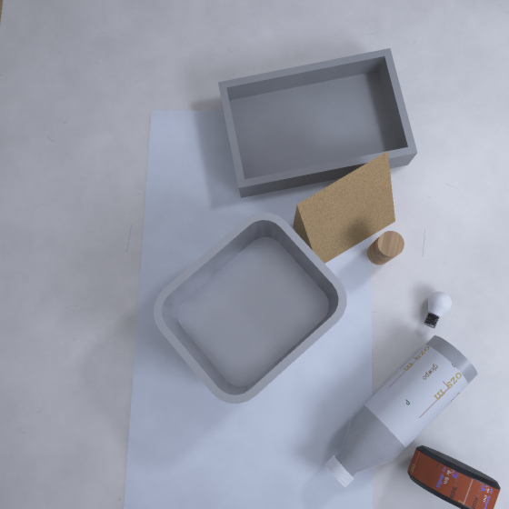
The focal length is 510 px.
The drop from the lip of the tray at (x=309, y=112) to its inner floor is 3 cm.
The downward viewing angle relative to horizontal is 80 degrees.
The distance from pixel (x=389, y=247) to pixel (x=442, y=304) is 10 cm.
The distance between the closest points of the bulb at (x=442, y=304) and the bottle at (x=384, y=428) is 1 cm.
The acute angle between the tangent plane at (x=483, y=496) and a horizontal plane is 22 degrees.
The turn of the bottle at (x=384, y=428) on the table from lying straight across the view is 43 degrees.
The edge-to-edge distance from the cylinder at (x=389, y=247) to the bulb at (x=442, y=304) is 6 cm.
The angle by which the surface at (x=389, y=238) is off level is 0 degrees.
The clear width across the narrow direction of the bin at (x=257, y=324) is 12 cm.
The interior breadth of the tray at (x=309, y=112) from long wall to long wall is 12 cm.
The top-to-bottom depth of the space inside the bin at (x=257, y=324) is 9 cm.
